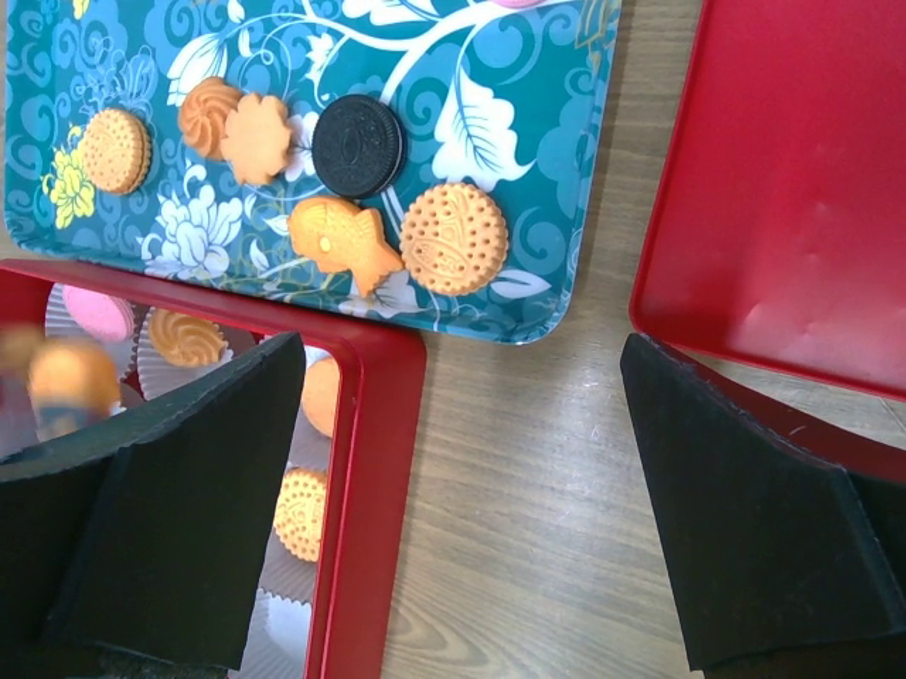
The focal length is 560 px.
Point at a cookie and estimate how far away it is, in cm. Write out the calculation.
Pixel: (453, 238)
Opposite edges: (455, 183), (455, 296)
Size in pixels = 296 - 183 = 113 px
Physical size ≈ 4.8 cm
Distance = focal length · physical size / size in pixels = 560 · 4.8 / 113 = 23.8 cm
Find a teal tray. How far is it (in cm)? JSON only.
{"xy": [545, 156], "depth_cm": 22.9}
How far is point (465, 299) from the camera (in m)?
0.248
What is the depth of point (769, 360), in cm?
20.3
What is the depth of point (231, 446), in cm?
11.0
